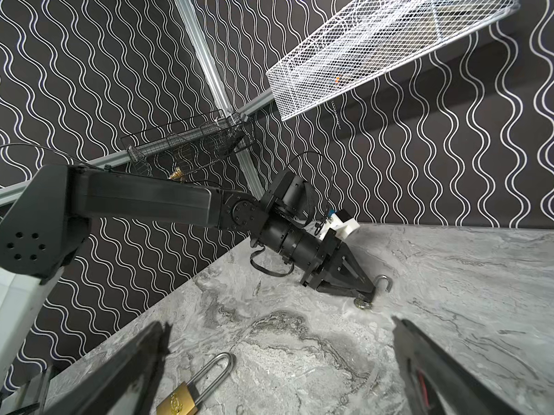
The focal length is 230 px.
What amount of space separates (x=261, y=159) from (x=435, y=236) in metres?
0.617

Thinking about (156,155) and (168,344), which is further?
(156,155)

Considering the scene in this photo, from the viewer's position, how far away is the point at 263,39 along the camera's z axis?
25.70 inches

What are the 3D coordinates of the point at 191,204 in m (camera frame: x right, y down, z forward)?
(-0.122, -0.004, 0.333)

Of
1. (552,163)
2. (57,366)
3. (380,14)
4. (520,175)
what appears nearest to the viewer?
(380,14)

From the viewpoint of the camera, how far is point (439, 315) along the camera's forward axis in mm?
312

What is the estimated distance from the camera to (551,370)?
0.222 m

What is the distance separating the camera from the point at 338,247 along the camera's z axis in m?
0.383

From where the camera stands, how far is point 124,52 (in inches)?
26.63

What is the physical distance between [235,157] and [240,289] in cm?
51.5

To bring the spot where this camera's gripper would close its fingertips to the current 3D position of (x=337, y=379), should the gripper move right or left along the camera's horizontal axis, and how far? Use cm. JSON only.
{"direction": "right", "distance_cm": 7.5}

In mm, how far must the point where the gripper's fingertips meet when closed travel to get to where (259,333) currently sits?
355

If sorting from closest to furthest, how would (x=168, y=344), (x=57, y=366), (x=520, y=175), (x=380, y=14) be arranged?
(x=380, y=14)
(x=520, y=175)
(x=168, y=344)
(x=57, y=366)

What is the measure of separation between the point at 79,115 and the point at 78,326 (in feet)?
1.701

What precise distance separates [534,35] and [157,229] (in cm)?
89.9

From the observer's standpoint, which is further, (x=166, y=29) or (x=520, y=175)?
(x=166, y=29)

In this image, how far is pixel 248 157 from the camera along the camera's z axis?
36.21 inches

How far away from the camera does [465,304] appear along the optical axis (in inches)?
12.20

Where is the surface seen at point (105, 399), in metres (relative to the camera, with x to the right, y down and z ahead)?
(-0.046, 0.049, 0.065)

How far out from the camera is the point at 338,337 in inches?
13.56

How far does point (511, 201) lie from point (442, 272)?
0.194 metres

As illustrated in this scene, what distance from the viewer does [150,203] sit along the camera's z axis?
1.037 feet

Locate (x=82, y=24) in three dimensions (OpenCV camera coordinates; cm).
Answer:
(-51.9, -46.2, 61.5)

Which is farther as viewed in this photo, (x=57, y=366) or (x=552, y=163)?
(x=57, y=366)

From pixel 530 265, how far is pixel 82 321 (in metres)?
0.937

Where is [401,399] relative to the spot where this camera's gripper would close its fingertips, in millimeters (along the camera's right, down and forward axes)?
(132, 142, 152)

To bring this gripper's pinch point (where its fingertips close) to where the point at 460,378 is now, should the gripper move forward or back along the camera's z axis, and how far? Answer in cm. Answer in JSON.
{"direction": "back", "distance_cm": 3.2}
